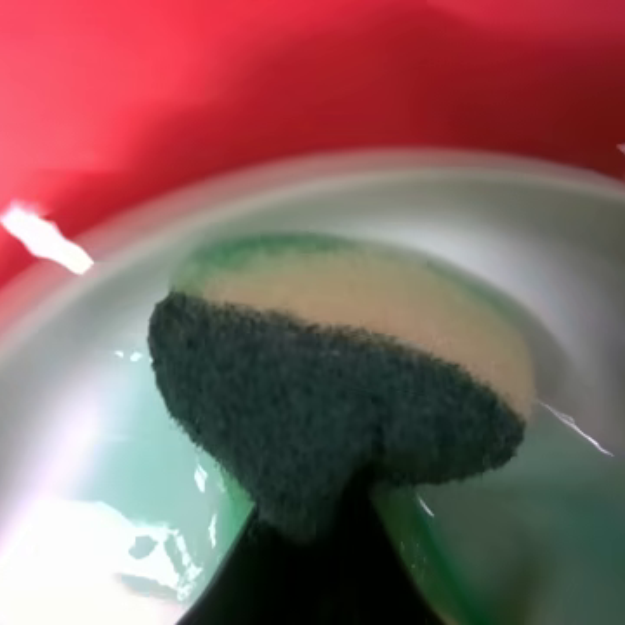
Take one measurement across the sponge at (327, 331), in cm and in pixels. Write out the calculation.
True size ≈ 4.4 cm
Edge pixels: (289, 234), (389, 484)
Size in the image = √((389 - 289)² + (484 - 234)²) = 269 px
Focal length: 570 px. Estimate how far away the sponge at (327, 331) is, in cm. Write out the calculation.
Distance = focal length × true size / size in the image = 570 × 4.4 / 269 = 9.3 cm
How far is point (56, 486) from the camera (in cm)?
10.1
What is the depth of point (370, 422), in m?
0.090
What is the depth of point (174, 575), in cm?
10.4
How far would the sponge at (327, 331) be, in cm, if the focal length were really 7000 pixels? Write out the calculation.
Distance = focal length × true size / size in the image = 7000 × 4.4 / 269 = 114.5 cm
